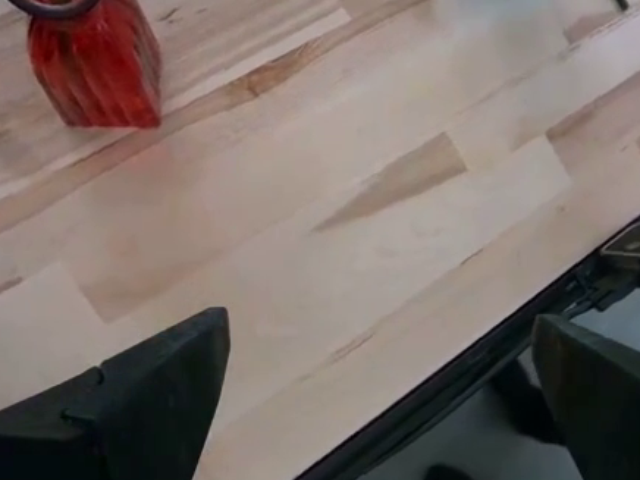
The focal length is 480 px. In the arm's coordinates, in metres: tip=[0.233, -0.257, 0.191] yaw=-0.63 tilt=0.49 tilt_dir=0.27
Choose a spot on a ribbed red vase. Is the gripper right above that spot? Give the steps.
Ribbed red vase: pixel (93, 50)
Where the gripper would land: (264, 293)
Gap right in the image ≈ -0.085 m
Gap up in the image ≈ 0.109 m
Image right, in the arm's axes = (cos(yaw), sin(yaw)) = (cos(-0.63), sin(-0.63)) = (0.808, -0.589)
Image up, in the arm's axes = (-sin(yaw), cos(yaw)) = (0.589, 0.808)
Move = gap right × image right + gap up × image up = -0.085 × (0.808, -0.589) + 0.109 × (0.589, 0.808) = (-0.004, 0.138) m
Target = tip + move = (0.233, -0.257) + (-0.004, 0.138) = (0.229, -0.119) m
Distance to move = √((-0.004)² + 0.138²) = 0.138 m
Lined up (within 0.02 m)? 0.138 ≥ 0.02, so no
